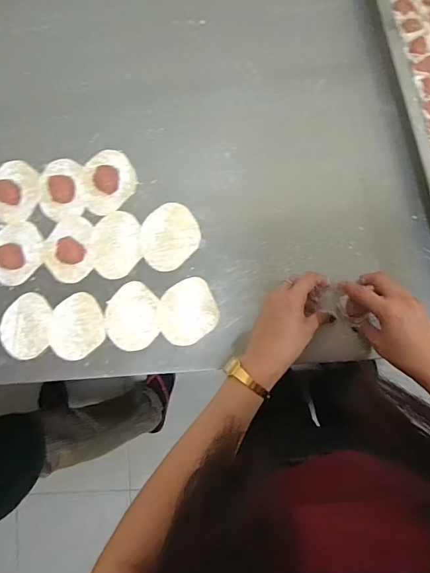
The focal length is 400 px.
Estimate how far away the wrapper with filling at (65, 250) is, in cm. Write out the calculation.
Opposite edges: (70, 215), (70, 284)
Real size ≈ 9.4 cm
Size in pixels = 284 - 215 = 69 px
Depth = focal length × real size / size in pixels = 400 × 9.4 / 69 = 54.5 cm
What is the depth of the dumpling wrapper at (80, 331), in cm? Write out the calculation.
Opposite edges: (78, 292), (78, 360)
Real size ≈ 9.2 cm
Size in pixels = 360 - 292 = 68 px
Depth = focal length × real size / size in pixels = 400 × 9.2 / 68 = 54.1 cm
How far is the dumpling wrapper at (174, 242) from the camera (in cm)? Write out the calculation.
Opposite edges: (170, 203), (170, 271)
Real size ≈ 9.3 cm
Size in pixels = 271 - 203 = 68 px
Depth = focal length × real size / size in pixels = 400 × 9.3 / 68 = 54.7 cm
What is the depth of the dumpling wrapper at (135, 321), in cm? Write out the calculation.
Opposite edges: (133, 281), (133, 351)
Real size ≈ 9.4 cm
Size in pixels = 351 - 281 = 70 px
Depth = focal length × real size / size in pixels = 400 × 9.4 / 70 = 53.7 cm
